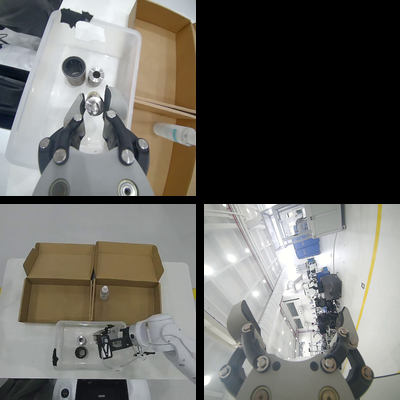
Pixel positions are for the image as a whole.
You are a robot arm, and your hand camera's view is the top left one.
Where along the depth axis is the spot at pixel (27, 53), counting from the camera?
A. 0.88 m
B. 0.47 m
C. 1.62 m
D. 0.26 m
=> B
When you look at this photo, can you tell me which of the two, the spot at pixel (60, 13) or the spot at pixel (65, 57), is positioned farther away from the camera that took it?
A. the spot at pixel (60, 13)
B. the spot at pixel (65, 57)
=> B
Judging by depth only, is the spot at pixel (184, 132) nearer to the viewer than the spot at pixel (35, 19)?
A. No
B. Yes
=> B
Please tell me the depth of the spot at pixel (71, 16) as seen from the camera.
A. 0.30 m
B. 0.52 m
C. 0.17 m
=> C
